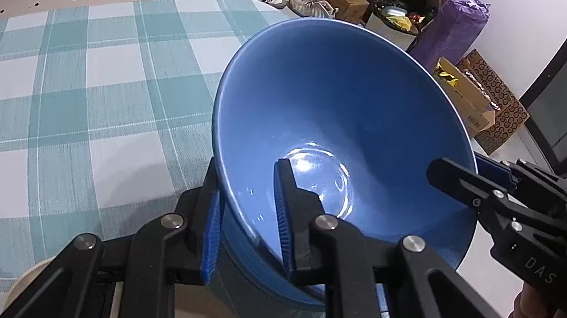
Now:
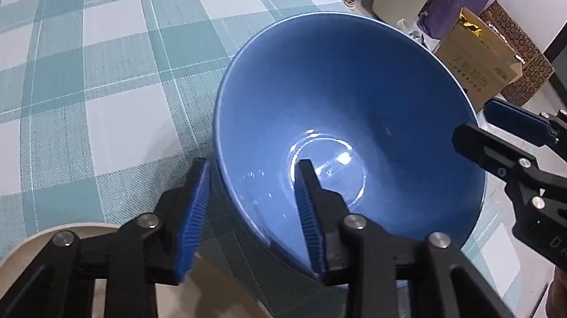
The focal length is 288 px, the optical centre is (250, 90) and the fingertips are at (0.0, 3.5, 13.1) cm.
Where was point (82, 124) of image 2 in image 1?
[86, 161]
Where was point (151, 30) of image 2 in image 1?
[149, 78]
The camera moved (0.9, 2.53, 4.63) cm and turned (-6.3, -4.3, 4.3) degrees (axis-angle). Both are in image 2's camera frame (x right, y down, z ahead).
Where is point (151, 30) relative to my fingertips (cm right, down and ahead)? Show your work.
Same point in image 1: (149, 78)
Lens distortion: too large to triangulate
Depth by eye ≈ 31.6 cm
Right of the camera ≈ -11.5 cm
Down from the camera ≈ -7.0 cm
Offset = (right, down, depth) - fingertips = (-11.5, -7.0, 31.6) - (0.0, 3.5, 13.1) = (-11.5, -10.5, 18.5) cm
Is that point where the fingertips would close? no
